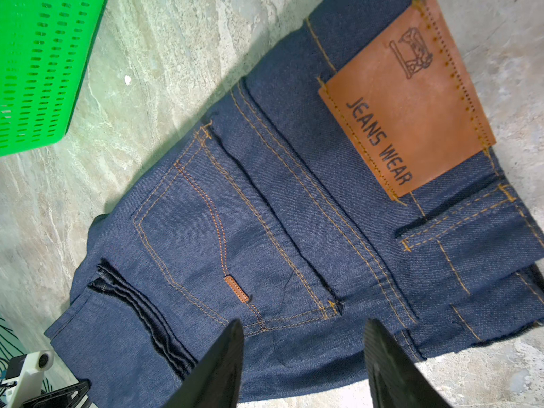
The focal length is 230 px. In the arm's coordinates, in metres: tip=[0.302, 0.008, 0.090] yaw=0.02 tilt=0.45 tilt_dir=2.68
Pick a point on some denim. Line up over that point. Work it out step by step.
Denim: pixel (286, 211)
Spot straight below the gripper: (338, 257)
Error right in the picture ~ -0.035 m
Error up in the picture ~ 0.028 m
Picture right, in the arm's axes = (cos(yaw), sin(yaw)) = (cos(0.02), sin(0.02)) = (1.000, 0.020)
Picture up, in the arm's axes = (-sin(yaw), cos(yaw)) = (-0.020, 1.000)
Move = error right * picture right + error up * picture up = -0.035 * (1.000, 0.020) + 0.028 * (-0.020, 1.000) = (-0.036, 0.027) m
New position = tip + move = (0.302, 0.008) + (-0.036, 0.027) = (0.266, 0.035) m
Distance to move = sqrt((-0.036)**2 + 0.027**2) = 0.045 m
Lined up before the move (within 0.02 m)? 0.045 >= 0.02, so no
